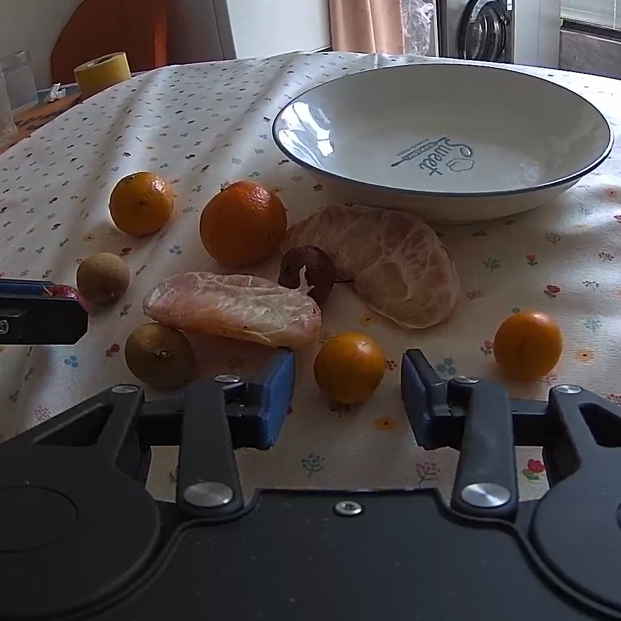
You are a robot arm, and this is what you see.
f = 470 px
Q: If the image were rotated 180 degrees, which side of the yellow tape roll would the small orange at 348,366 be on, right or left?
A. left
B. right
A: A
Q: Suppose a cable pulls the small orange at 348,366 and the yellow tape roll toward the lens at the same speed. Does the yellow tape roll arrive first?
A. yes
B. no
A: B
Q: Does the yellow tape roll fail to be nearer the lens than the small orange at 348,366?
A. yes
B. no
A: A
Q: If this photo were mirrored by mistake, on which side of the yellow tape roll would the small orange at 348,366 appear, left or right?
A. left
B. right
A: A
